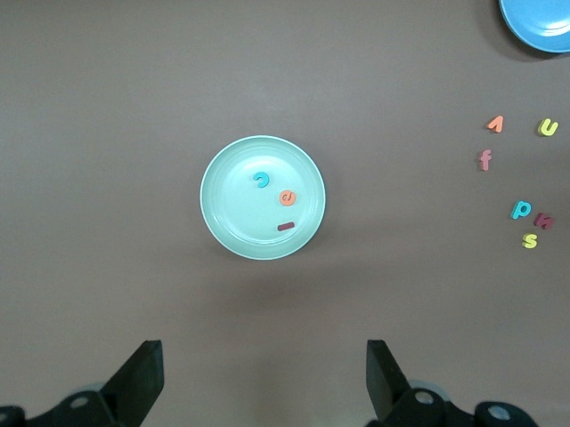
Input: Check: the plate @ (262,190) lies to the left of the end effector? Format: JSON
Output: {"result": true}
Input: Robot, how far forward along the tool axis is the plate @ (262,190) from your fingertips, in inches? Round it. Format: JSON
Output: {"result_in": 16}
